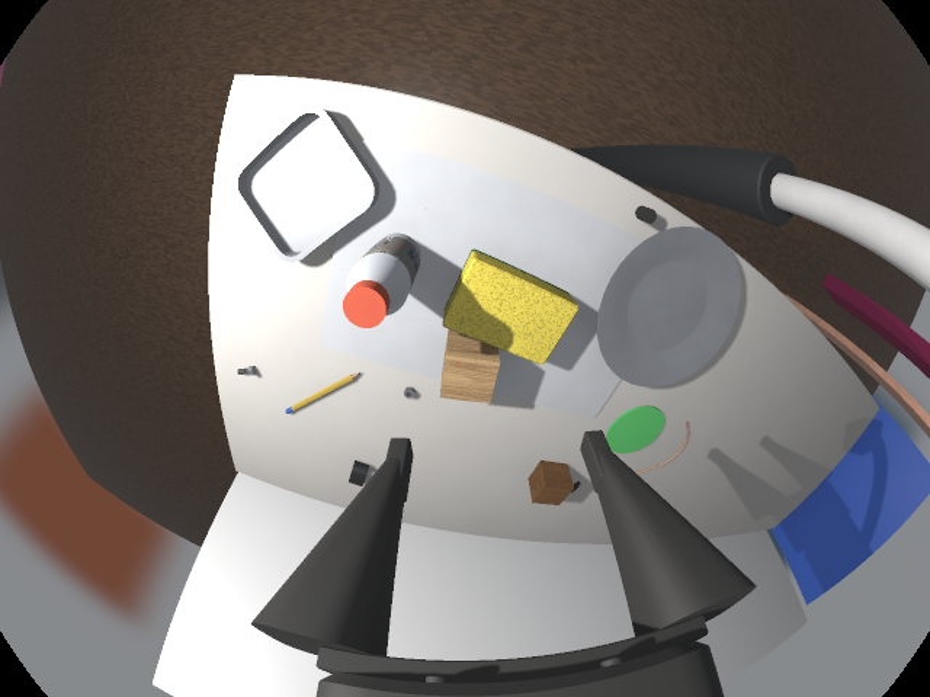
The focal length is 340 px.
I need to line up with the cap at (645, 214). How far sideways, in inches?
6.4 inches right.
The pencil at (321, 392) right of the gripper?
No.
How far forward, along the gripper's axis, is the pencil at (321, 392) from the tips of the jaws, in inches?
Roughly 9.4 inches.
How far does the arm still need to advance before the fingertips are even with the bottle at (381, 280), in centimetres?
Roughly 13.1 centimetres.
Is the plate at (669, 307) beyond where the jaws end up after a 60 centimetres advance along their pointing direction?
No.
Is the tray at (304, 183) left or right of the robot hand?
Left.
